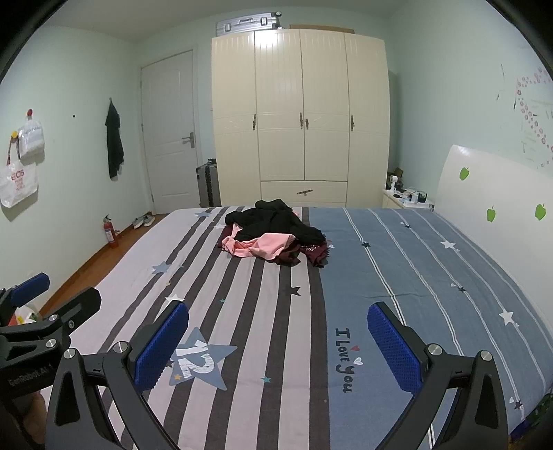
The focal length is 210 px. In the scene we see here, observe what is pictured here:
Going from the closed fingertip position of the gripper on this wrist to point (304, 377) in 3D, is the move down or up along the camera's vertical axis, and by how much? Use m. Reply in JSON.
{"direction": "down", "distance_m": 0.270}

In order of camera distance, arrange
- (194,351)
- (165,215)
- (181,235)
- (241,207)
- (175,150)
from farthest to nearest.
(165,215)
(175,150)
(241,207)
(181,235)
(194,351)

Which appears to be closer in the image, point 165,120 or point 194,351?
point 194,351

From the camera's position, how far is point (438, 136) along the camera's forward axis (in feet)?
3.942

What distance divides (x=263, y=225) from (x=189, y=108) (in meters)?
2.099

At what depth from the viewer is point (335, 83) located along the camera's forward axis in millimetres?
1414

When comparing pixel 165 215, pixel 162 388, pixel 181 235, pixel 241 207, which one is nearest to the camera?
pixel 162 388

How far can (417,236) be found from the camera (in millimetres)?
945

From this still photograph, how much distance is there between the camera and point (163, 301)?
2.019 ft

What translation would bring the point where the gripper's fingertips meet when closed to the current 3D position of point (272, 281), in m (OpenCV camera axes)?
(-0.016, 0.104, 0.581)

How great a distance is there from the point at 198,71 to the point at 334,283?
2621mm

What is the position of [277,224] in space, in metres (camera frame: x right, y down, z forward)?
(0.000, -0.061, 0.874)

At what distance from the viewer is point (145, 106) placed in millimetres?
1949

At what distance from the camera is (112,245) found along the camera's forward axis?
1846 mm

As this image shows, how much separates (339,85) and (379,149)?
684 millimetres

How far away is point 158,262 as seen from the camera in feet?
2.707

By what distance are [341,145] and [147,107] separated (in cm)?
240.9

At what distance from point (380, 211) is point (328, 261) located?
0.691m

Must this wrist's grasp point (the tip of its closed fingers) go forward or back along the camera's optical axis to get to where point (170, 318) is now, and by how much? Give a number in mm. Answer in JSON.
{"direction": "back", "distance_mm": 40}

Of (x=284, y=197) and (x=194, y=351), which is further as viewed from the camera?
(x=284, y=197)

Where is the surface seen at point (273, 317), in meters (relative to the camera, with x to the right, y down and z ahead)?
(-0.009, 0.217, 0.569)

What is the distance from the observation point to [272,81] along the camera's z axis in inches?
56.64

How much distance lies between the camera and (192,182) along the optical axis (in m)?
2.457

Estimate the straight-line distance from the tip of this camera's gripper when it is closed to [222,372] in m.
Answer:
0.409

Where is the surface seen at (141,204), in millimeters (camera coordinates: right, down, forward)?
(-1834, -469, 2434)

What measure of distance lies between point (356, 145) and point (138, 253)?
6.019ft
